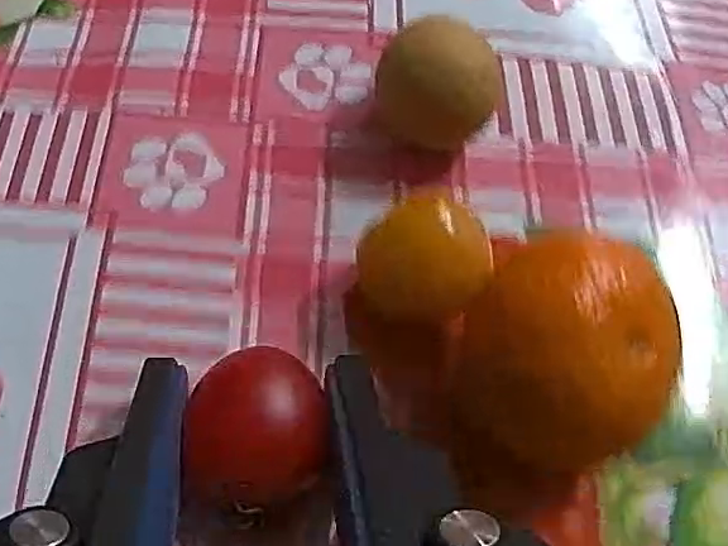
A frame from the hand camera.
In a horizontally mirrored copy of this shot, the tan round fruit at (436, 85) sits on which side of the small red tomato at (257, 439), left or right?

left

If the picture were rotated 90 degrees to the right, would the small red tomato at (257, 439) sit below or above the tan round fruit at (436, 85)?

above

If this image loads line by line from the bottom up, which of the small red tomato at (257, 439) or the tan round fruit at (436, 85) appears on screen first?

the small red tomato

Scanning this photo from top to bottom, which do you reach first, the small red tomato at (257, 439) or the tan round fruit at (436, 85)?

the tan round fruit

